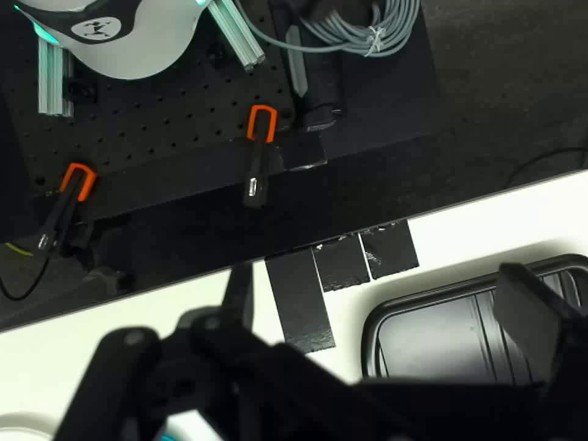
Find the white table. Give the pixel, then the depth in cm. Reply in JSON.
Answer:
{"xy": [504, 214], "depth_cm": 45.9}

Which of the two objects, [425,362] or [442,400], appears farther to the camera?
[425,362]

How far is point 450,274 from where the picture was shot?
0.46 m

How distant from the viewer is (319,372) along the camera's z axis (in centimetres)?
9.0

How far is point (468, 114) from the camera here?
118.5 cm

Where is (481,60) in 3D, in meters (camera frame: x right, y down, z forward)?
(0.484, -0.414, 1.177)

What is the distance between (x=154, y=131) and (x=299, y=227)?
749mm

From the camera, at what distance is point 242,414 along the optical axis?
98 millimetres

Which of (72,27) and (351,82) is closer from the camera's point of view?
(72,27)

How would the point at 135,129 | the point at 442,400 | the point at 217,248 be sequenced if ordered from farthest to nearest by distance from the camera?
the point at 217,248 → the point at 135,129 → the point at 442,400

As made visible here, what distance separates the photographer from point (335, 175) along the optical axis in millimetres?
1193

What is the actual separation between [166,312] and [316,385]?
0.41 m

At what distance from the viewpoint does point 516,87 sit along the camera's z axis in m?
1.18

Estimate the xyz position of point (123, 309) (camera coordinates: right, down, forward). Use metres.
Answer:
(-0.179, 0.094, 0.469)

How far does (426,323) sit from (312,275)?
0.408ft

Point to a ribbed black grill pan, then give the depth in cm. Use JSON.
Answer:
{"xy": [431, 343], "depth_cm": 45.6}

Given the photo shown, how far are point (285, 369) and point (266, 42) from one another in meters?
0.42

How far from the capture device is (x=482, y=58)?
117.6 centimetres

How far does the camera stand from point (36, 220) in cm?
50.4
